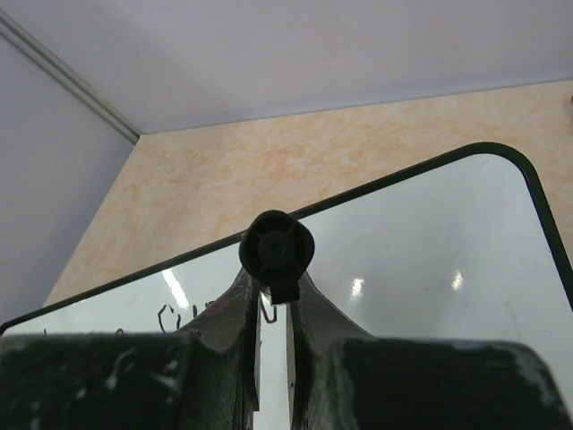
Give the depth of the point at x=342, y=86 relative to the camera.
Answer:
Approximately 53.8 centimetres.
Give the depth of the point at x=55, y=97 relative to the camera.
Answer:
Approximately 72.1 centimetres.
Give the depth of the point at x=93, y=267 relative to the camera.
Answer:
Approximately 65.7 centimetres.
